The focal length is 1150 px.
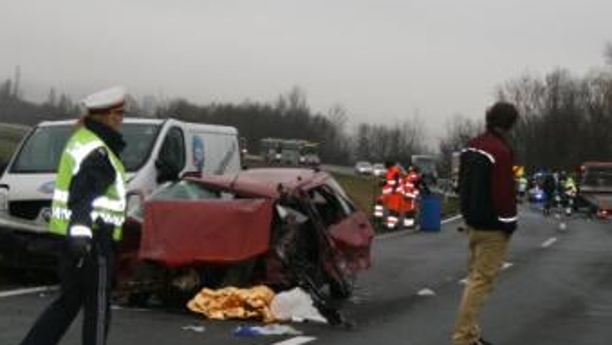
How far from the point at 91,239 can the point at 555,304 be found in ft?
24.5

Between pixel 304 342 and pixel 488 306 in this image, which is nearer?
pixel 304 342

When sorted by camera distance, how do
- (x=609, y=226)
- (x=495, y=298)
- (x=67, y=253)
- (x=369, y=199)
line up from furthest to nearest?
(x=369, y=199) → (x=609, y=226) → (x=495, y=298) → (x=67, y=253)

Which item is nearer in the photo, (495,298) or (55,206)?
(55,206)

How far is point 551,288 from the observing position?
49.7ft

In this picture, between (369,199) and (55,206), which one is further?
(369,199)

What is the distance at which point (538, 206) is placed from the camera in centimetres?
5242

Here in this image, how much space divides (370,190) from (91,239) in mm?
55297

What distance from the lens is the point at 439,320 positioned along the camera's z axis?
11.6m

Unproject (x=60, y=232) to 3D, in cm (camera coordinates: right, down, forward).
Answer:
(-155, 37, 723)

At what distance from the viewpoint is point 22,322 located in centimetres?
1062

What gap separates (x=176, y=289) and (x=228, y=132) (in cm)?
659

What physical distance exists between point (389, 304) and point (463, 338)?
3.77 meters

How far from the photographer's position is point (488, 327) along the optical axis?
1114 cm

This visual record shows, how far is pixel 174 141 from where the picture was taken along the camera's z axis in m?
15.7

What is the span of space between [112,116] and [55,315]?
1314 mm

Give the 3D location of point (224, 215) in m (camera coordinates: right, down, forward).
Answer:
(-0.82, 0.44, 11.57)

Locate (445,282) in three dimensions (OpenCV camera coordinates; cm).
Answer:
(188, 149, 1553)

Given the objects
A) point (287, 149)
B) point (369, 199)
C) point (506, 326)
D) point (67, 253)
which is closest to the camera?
point (67, 253)

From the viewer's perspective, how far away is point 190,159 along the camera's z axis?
16.0 m

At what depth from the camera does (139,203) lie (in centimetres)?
1356

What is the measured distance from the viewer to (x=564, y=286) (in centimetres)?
1544

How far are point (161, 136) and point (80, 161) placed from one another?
8.13m
